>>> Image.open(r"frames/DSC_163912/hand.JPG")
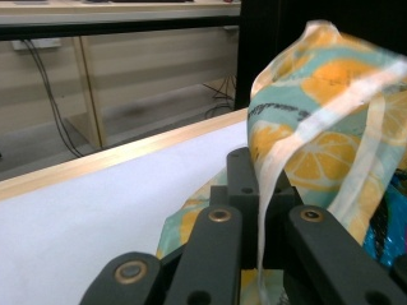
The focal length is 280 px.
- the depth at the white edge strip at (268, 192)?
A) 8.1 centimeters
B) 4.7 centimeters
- A)
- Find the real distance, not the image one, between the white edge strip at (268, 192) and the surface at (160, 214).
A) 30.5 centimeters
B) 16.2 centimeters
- A)
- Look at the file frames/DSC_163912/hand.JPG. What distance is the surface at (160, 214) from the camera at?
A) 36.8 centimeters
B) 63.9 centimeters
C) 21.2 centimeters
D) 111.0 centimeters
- A)
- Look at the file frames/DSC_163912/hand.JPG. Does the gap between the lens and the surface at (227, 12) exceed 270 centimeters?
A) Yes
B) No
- B)
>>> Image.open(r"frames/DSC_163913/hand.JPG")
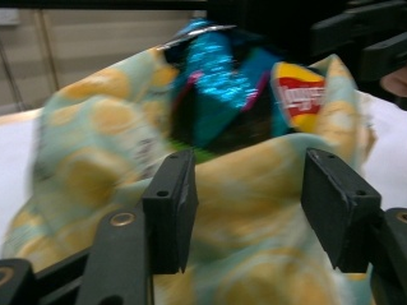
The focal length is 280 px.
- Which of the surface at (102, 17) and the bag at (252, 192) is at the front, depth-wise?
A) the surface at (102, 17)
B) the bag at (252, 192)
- B)
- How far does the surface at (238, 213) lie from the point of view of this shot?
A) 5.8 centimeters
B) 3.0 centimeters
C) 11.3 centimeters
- C)
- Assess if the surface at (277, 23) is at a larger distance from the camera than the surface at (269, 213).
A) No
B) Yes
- B)
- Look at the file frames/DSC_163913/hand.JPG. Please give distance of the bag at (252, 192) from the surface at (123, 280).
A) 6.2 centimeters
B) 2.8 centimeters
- A)
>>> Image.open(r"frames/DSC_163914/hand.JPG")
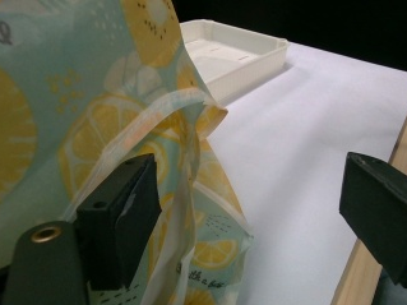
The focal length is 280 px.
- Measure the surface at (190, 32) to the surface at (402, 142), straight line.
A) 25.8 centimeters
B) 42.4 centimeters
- B)
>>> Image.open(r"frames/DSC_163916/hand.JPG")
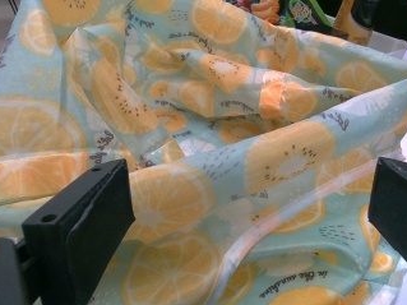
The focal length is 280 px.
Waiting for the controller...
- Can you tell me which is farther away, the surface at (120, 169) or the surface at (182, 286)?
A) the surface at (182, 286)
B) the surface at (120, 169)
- A)
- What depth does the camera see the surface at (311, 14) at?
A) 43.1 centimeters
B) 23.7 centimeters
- A)
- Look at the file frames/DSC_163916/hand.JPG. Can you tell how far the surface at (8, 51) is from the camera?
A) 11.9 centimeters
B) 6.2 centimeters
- A)
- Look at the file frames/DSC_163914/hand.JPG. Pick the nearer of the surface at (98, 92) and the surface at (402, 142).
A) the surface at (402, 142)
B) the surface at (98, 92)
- B)
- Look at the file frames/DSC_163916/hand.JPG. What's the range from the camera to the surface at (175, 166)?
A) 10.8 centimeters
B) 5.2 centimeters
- A)
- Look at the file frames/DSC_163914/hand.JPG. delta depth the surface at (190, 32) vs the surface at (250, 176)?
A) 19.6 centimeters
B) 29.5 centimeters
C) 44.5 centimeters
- B)
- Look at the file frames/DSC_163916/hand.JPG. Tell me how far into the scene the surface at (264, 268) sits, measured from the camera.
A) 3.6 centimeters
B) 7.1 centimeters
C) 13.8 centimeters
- C)
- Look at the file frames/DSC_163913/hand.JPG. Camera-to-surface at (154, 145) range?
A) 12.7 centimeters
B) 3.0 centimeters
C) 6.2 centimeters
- A)
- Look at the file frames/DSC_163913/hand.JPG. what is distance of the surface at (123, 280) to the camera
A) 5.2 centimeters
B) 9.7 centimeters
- A)
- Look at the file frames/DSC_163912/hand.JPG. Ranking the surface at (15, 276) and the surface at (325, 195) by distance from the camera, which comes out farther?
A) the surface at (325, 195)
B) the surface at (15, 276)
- B)
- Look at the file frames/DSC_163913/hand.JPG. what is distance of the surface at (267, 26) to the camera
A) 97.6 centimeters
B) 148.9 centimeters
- B)
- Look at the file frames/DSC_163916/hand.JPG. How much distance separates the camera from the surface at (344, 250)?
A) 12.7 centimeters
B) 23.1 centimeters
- A)
